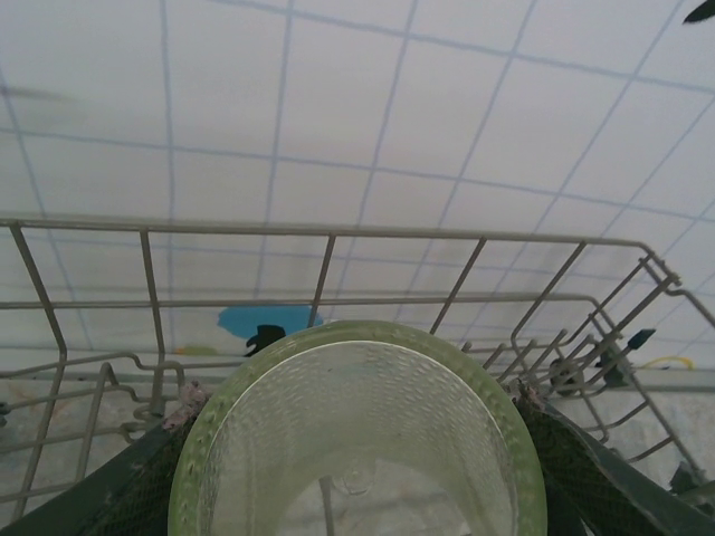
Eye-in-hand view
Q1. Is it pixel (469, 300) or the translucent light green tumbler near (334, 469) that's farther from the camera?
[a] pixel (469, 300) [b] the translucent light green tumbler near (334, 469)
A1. [a] pixel (469, 300)

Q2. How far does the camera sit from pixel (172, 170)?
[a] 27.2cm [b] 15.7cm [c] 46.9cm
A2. [a] 27.2cm

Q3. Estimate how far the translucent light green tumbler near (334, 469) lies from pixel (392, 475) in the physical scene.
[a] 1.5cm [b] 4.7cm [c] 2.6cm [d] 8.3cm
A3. [a] 1.5cm

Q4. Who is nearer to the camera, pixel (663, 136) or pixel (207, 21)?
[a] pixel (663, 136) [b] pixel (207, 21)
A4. [b] pixel (207, 21)

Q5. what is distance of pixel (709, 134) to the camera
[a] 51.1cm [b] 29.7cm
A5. [b] 29.7cm

